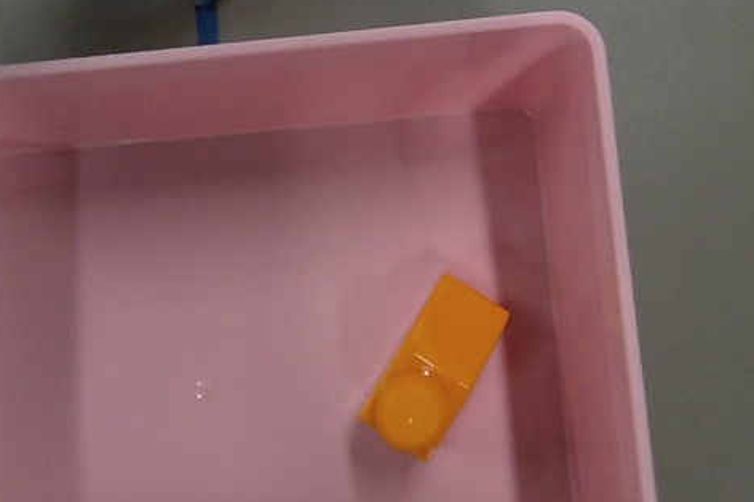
Question: Could you tell me the width of the orange block in millimeters? Digits only.
Answer: 31

Question: Find the depth of the orange block. I need it in millimeters. Digits only.
Answer: 257

